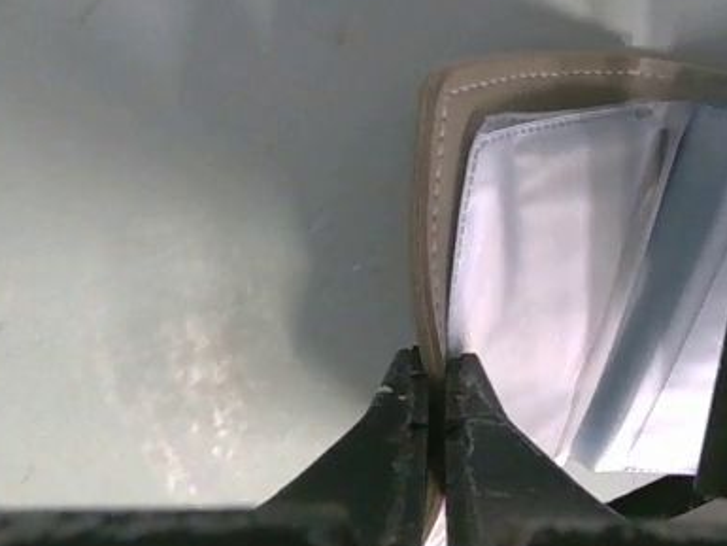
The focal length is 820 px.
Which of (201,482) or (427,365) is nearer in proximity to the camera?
(427,365)

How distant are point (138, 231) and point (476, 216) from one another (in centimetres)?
5.5

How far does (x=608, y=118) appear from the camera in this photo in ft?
0.466

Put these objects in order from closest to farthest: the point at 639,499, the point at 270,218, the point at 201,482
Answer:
the point at 270,218, the point at 201,482, the point at 639,499

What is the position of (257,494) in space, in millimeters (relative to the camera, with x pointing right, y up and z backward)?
(-22, -48, -179)

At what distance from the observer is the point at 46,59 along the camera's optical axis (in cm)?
11.5

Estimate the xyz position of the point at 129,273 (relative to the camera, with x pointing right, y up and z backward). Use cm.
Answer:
(-3.8, 0.0, -13.7)

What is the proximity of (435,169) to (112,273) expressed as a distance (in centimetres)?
5.5

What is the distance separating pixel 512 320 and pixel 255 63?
6.7cm

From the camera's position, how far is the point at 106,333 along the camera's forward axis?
0.143m

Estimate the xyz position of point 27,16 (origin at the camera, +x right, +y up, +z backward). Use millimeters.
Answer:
(-44, 34, -111)

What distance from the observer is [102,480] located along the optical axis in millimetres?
161

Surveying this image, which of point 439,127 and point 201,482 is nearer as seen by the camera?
point 439,127

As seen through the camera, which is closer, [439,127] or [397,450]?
[397,450]

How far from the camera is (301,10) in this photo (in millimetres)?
122

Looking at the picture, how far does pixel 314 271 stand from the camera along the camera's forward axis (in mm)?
150

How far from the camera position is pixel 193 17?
0.387 ft

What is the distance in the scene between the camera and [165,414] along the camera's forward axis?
0.515 ft

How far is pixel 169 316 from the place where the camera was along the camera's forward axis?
0.145 metres

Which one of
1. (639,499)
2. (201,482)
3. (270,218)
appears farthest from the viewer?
(639,499)

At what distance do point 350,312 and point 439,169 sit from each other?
0.131 ft

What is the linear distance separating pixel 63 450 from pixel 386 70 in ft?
0.294

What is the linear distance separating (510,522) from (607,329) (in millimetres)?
101
